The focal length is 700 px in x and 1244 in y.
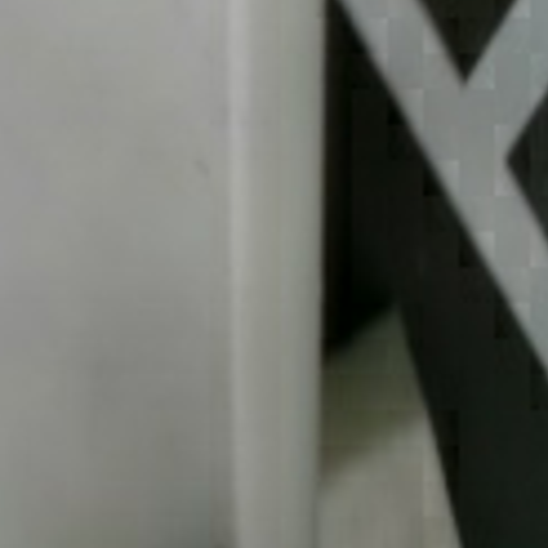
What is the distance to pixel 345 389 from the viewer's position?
0.16 m

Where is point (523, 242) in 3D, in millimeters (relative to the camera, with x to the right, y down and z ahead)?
(58, -4, 171)

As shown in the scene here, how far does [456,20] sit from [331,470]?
63 mm

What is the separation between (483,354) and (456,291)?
12mm

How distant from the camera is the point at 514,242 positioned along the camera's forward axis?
0.17 meters

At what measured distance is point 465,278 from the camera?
6.79 inches

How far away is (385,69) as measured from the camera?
6.40 inches

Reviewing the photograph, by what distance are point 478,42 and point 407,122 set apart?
1.8 cm

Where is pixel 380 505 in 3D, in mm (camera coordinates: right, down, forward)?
(22, 27, 150)

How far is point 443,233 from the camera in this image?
0.559 ft

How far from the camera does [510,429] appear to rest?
180mm

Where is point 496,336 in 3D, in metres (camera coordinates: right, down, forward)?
(0.054, 0.008, 0.176)

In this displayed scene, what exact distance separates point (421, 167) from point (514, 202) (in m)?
0.02

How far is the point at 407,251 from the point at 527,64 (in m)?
0.04

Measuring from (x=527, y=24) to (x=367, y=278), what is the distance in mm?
47

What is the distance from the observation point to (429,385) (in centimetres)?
17.7

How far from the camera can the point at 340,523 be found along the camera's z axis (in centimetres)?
15.1

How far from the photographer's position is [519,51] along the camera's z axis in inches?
6.41
